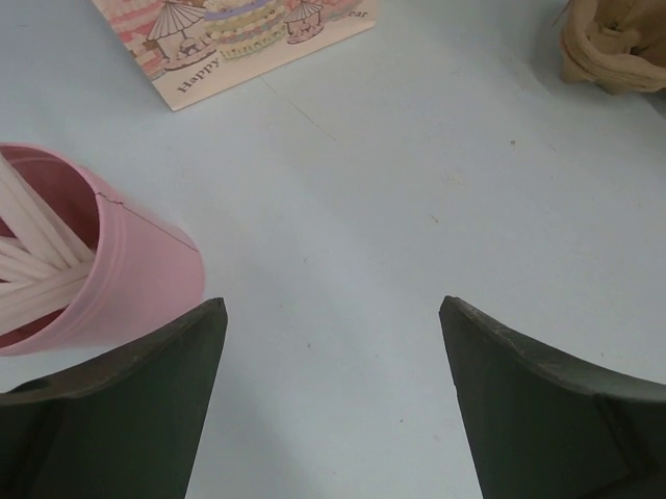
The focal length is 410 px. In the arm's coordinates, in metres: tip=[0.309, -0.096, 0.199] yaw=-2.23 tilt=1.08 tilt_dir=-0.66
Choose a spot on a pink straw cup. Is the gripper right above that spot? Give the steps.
Pink straw cup: at (144, 281)
Where the gripper would land: (332, 320)
Error right in the picture ≈ -0.112 m
Error up in the picture ≈ 0.019 m
Picture right, in the arm's axes = (cos(yaw), sin(yaw)) = (cos(-2.23), sin(-2.23)) = (-0.612, -0.790)
Picture up, in the arm's axes = (-sin(yaw), cos(yaw)) = (0.790, -0.612)
Move = error right × picture right + error up × picture up = -0.112 × (-0.612, -0.790) + 0.019 × (0.790, -0.612) = (0.084, 0.077) m
New position = tip + move = (0.309, -0.096) + (0.084, 0.077) = (0.393, -0.019) m
Length of the move = √(0.084² + 0.077²) = 0.114 m
Lined up (within 0.02 m)? 0.114 ≥ 0.02, so no
